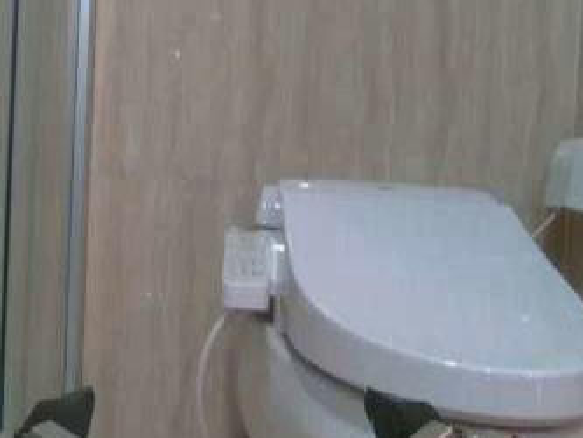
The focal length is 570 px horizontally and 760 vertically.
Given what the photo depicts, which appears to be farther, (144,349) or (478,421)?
(144,349)

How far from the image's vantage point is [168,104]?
108.7 centimetres

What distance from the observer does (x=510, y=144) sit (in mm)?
1169

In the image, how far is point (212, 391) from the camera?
1.09 m

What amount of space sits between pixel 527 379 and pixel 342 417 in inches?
6.81

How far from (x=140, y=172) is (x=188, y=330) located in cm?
24.7

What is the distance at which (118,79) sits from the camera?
3.542ft

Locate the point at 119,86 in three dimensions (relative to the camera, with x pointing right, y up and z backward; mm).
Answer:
(-335, 194, -1080)

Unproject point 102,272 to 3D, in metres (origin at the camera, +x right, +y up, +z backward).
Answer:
(-0.368, -0.079, -1.073)

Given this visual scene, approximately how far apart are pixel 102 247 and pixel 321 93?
47.8cm

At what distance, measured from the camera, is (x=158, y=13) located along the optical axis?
1085mm

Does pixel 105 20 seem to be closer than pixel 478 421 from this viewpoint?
No

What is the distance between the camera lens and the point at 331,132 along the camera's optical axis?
43.86 inches

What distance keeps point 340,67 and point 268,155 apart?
0.19 metres

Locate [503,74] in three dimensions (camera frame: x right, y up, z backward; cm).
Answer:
(39.9, 20.7, -116.6)

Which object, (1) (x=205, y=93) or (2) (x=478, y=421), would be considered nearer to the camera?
(2) (x=478, y=421)

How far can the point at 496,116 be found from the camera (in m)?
1.16

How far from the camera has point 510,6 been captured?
1.17 meters

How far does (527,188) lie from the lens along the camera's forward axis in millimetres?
1177

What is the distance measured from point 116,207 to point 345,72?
19.01 inches

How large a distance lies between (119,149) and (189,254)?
20.6cm
